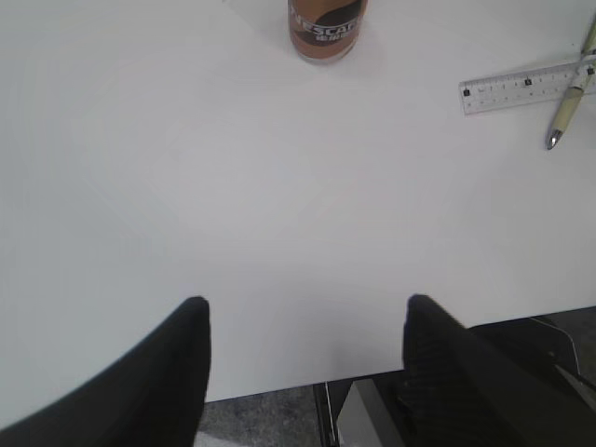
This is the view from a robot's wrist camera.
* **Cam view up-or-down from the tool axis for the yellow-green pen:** up
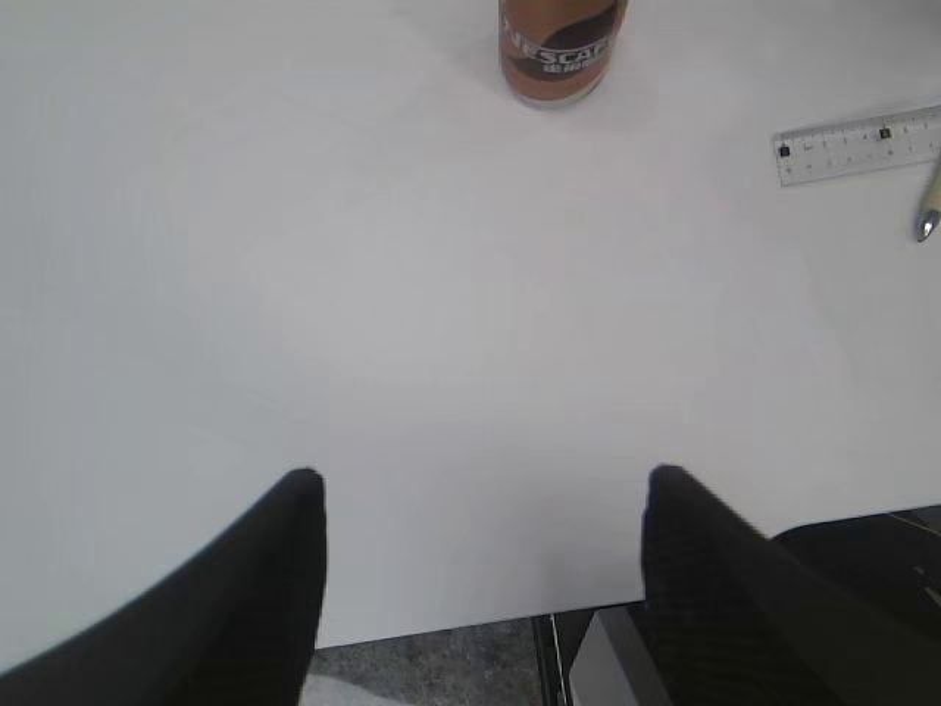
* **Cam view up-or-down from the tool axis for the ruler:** up
